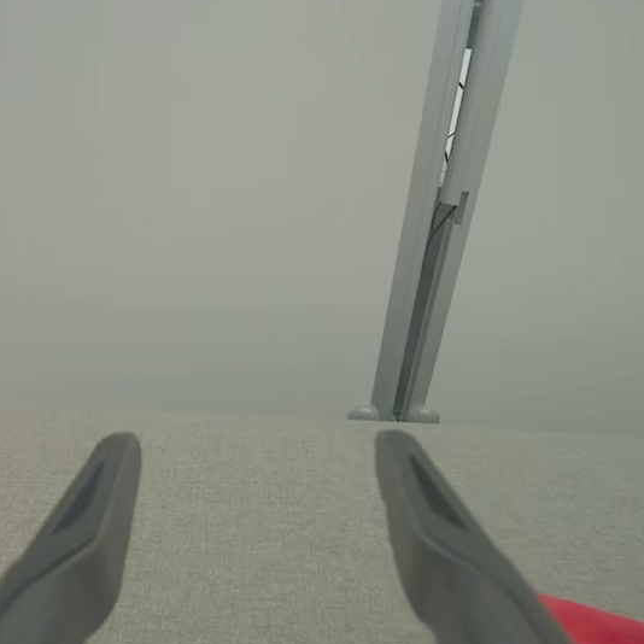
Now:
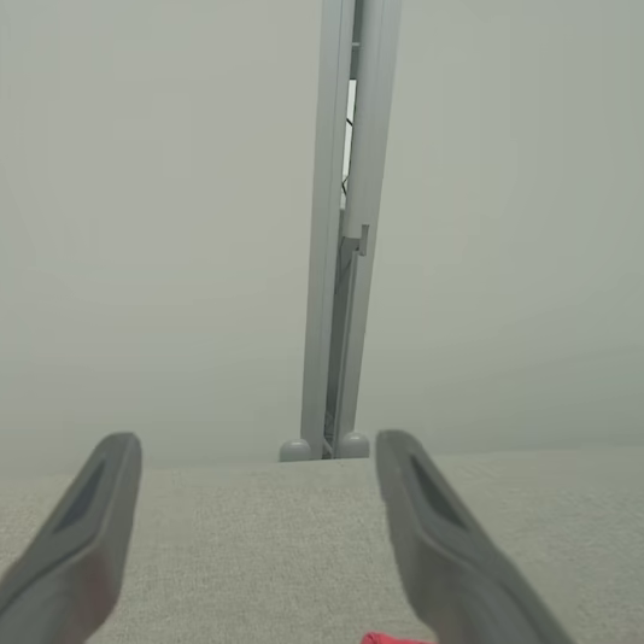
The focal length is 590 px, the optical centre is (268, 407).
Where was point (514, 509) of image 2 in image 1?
[606, 485]
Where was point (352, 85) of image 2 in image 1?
[468, 51]
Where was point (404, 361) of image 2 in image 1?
[486, 336]
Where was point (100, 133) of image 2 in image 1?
[209, 75]
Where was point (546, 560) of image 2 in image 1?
[641, 535]
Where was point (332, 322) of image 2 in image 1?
[417, 289]
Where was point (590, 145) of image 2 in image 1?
out of view
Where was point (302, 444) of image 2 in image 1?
[371, 410]
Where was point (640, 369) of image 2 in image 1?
out of view
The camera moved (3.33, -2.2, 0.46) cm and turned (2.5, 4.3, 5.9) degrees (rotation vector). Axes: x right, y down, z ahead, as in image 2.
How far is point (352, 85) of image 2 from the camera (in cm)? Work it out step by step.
Same point in image 1: (468, 51)
Lens distortion: too large to triangulate
Depth by eye ≈ 61.8 cm
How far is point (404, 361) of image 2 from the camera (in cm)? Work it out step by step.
Same point in image 1: (486, 336)
Lens distortion: small
Corrected for the turn = (486, 336) rotated by (-2.5, -4.3, -5.9) degrees = (429, 344)
Shift in x = 429 - 404 = 25 px
Pixels from centre = 429 - 268 = 161 px
Depth = (focal length × move right - pixels from centre × move ahead) / shift = (590 × 3.33 - 161 × 0.46) / 25 = (1964.7 - 74.06) / 25 = 1890.64 / 25 = 75.6 cm
